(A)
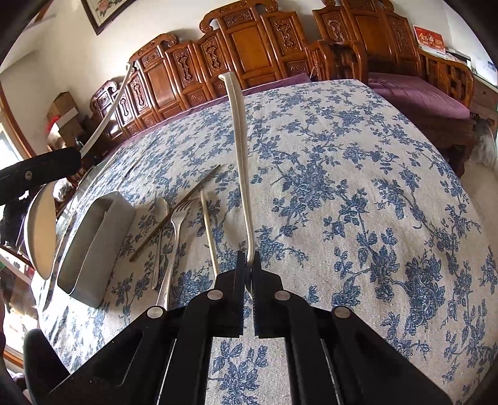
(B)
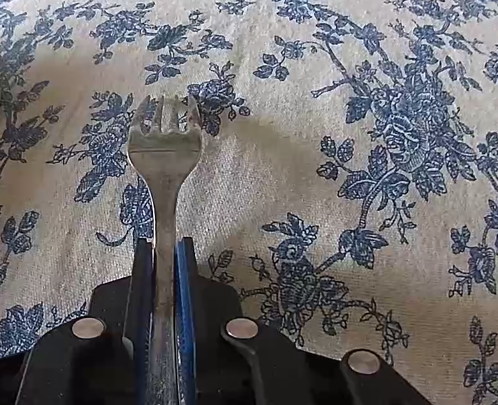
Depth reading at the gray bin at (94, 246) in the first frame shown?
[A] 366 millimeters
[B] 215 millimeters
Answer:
[B]
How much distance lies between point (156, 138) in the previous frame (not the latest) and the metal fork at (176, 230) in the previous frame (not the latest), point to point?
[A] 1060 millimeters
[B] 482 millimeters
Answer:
[B]
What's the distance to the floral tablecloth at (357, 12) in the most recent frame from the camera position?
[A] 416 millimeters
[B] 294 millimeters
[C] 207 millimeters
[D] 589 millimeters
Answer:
[C]
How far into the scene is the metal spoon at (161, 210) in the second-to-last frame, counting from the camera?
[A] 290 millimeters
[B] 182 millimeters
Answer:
[A]
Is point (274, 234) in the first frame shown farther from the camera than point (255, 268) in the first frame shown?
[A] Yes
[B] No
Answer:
[A]
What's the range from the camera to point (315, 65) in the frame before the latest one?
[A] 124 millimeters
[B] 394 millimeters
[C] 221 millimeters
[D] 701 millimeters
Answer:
[D]
